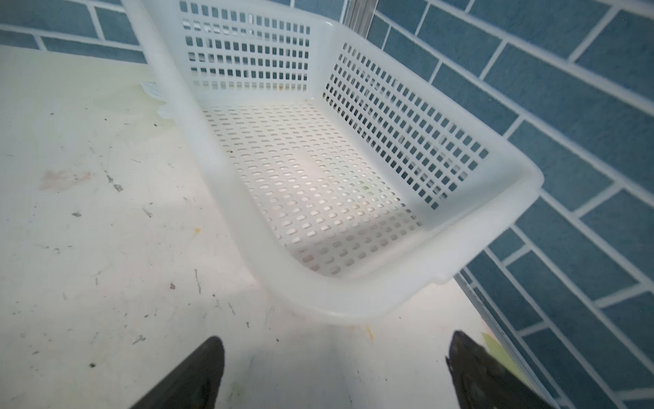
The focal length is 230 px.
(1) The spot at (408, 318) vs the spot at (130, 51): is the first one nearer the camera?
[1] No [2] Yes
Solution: 2
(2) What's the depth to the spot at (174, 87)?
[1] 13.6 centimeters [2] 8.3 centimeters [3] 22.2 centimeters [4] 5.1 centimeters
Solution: 1
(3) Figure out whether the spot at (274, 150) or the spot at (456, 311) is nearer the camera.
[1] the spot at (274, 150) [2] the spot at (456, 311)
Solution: 2
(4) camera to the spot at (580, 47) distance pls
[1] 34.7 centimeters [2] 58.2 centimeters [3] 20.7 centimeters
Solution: 3
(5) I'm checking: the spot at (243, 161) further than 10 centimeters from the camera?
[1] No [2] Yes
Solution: 2
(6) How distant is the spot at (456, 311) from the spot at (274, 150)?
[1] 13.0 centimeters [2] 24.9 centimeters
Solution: 2
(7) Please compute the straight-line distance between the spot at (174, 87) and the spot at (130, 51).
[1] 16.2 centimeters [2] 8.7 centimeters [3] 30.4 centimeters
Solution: 3
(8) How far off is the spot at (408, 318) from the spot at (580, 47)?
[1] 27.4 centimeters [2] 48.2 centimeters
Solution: 1
